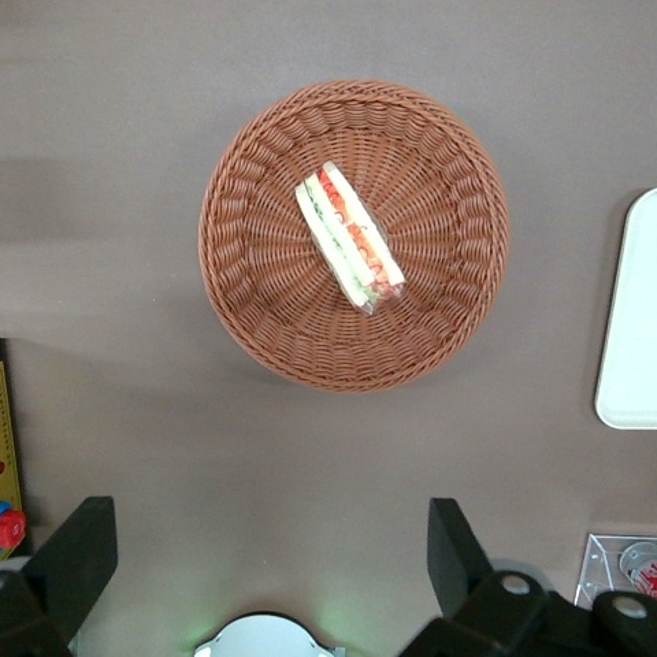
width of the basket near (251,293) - 11 inches
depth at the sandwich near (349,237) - 18 inches
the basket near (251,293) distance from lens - 22 inches
